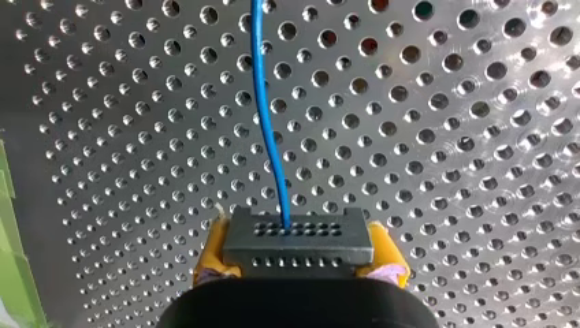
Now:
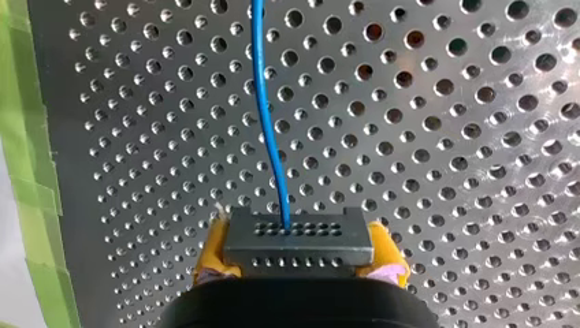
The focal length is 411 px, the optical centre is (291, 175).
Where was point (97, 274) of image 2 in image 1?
[57, 258]
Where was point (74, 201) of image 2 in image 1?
[27, 182]
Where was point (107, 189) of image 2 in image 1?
[61, 168]
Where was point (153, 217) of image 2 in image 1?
[112, 198]
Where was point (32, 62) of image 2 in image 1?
out of view
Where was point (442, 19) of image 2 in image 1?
out of view
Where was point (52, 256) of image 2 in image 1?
[8, 240]
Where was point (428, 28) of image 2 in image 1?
out of view
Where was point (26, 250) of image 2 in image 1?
out of view
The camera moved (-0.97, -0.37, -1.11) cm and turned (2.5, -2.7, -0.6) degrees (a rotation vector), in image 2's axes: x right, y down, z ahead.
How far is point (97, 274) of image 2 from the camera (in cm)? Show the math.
Match in image 1: (57, 258)
Lens distortion: small
Without the rotation = (57, 258) rotated by (-2.5, 2.7, 0.6) degrees = (79, 272)
Parallax in x = 79 - 97 = -18 px
Pixels from centre = 79 - 291 = -212 px
Depth = (focal length * move right - pixels from centre * move ahead) / parallax = (411 * (-0.97) - (-212) * (-1.11)) / (-18) = (-398.67 - 235.32) / (-18) = -633.99 / (-18) = 35.2 cm
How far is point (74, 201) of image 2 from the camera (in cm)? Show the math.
Match in image 1: (27, 182)
Lens distortion: small
Without the rotation = (27, 182) rotated by (-2.5, 2.7, 0.6) degrees = (53, 197)
Parallax in x = 53 - 74 = -21 px
Pixels from centre = 53 - 291 = -238 px
Depth = (focal length * move right - pixels from centre * move ahead) / parallax = (411 * (-0.97) - (-238) * (-1.11)) / (-21) = (-398.67 - 264.18) / (-21) = -662.85 / (-21) = 31.6 cm
